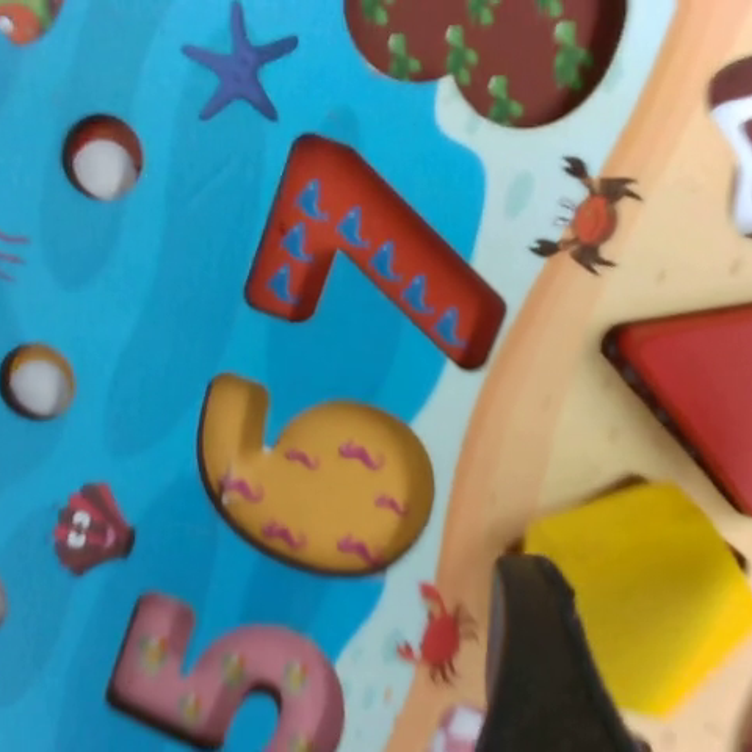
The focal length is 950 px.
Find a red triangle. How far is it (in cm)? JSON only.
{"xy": [744, 394], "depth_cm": 13.6}
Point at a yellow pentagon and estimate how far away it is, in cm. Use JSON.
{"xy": [643, 592], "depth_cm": 13.0}
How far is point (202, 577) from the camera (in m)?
0.152
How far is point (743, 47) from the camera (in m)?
0.133
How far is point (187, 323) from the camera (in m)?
0.143
